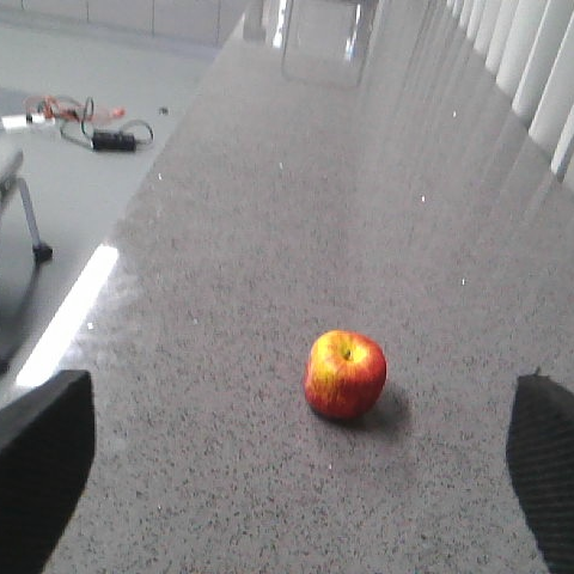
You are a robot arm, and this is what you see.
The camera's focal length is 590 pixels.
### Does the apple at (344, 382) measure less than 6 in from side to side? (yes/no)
Yes.

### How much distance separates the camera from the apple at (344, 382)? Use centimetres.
49

